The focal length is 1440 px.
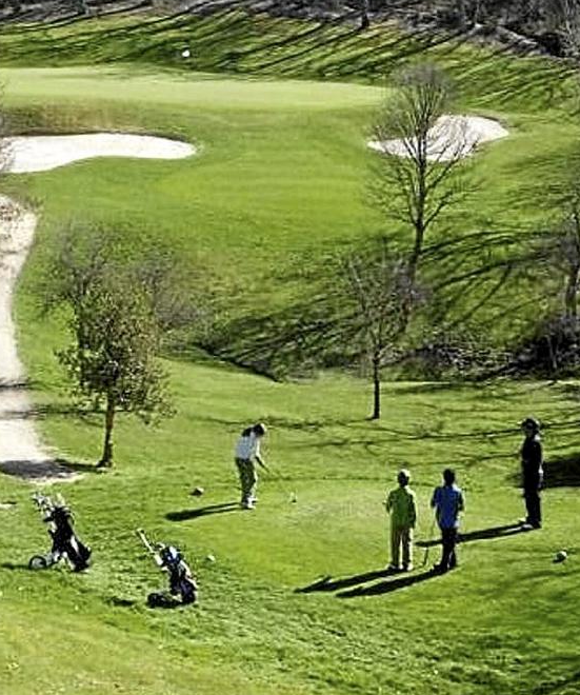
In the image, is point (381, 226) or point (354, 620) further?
point (381, 226)

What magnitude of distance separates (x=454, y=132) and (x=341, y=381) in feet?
79.4

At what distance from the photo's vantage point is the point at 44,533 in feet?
102

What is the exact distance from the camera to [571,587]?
89.4 ft

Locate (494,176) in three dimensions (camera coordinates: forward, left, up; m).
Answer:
(76.78, -10.90, 9.13)

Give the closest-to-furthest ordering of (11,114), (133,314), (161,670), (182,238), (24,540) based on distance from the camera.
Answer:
(161,670) → (24,540) → (133,314) → (182,238) → (11,114)

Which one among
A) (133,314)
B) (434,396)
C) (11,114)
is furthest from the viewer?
(11,114)

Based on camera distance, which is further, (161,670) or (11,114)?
(11,114)

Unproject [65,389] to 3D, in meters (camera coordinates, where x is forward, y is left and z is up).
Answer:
(50.26, 7.85, -1.46)

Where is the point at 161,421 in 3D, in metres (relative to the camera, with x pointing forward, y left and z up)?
(47.47, 4.24, -2.45)

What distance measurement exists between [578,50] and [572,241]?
11.6 m

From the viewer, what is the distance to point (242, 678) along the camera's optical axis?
23562 millimetres

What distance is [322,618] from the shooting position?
85.0 feet

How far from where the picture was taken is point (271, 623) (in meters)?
25.8

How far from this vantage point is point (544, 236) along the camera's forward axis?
225 ft

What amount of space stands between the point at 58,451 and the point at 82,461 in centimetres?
128

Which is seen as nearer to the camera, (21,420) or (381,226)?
(21,420)

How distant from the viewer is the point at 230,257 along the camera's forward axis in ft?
215

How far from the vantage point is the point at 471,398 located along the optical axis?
5584 centimetres

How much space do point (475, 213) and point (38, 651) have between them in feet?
172

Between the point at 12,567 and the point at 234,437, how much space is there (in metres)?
19.0

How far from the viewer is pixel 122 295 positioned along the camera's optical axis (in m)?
43.0

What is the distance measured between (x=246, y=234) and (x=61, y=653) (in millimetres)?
45279
